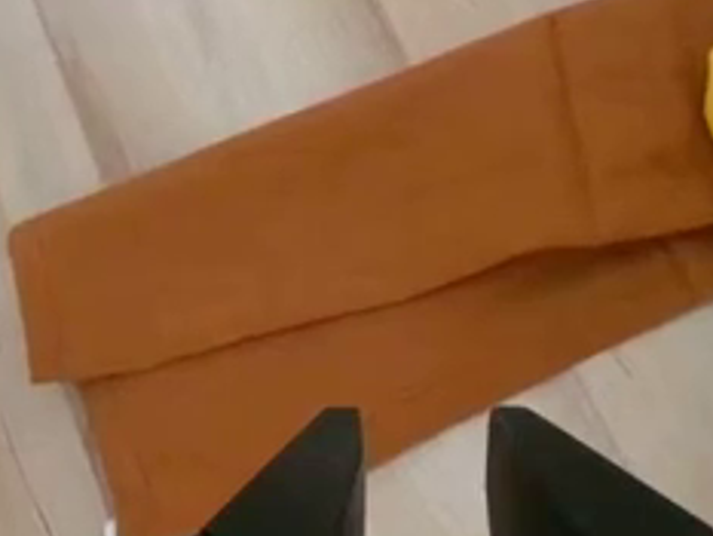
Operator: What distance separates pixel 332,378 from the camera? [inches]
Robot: 14.7 in
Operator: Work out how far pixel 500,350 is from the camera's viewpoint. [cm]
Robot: 36.3 cm
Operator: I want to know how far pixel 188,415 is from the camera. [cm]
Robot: 38.1 cm
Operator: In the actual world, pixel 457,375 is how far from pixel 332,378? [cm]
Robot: 4.7 cm
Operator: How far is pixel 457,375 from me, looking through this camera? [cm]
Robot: 36.4 cm
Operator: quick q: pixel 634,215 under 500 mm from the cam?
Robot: Yes
